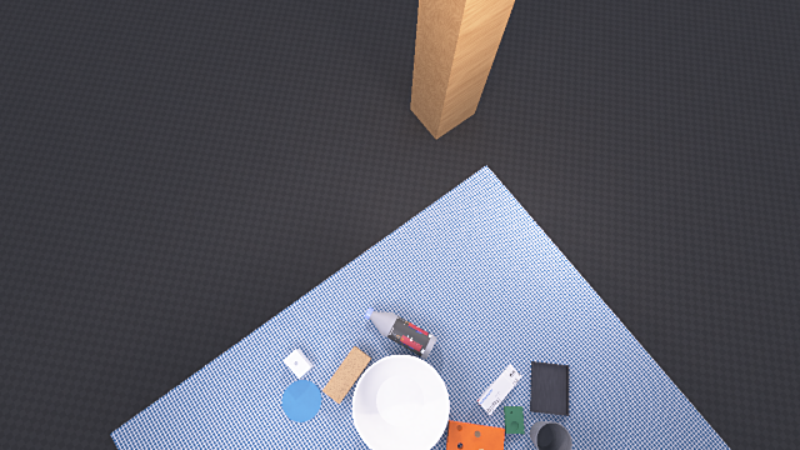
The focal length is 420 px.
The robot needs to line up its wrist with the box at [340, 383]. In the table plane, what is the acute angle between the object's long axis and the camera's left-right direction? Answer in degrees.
Approx. 55°
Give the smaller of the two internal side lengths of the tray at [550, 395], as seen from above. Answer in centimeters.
Approx. 9.1 cm
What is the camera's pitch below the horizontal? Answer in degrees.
Approx. 74°
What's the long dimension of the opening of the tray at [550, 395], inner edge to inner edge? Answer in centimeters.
Approx. 11.9 cm
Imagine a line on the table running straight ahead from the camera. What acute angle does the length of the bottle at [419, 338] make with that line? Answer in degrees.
Approx. 65°
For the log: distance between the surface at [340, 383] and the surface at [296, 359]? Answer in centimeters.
Approx. 12.8 cm
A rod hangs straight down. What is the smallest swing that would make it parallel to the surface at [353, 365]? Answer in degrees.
Approx. 90°
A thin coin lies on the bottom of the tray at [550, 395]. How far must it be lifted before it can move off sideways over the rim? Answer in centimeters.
Approx. 0.9 cm
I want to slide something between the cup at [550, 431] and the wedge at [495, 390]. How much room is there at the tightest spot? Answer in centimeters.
Approx. 9.6 cm
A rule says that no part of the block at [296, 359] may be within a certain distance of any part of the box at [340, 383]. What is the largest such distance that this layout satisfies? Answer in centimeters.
Approx. 5.7 cm
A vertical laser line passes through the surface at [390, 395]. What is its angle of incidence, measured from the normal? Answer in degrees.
Approx. 0°
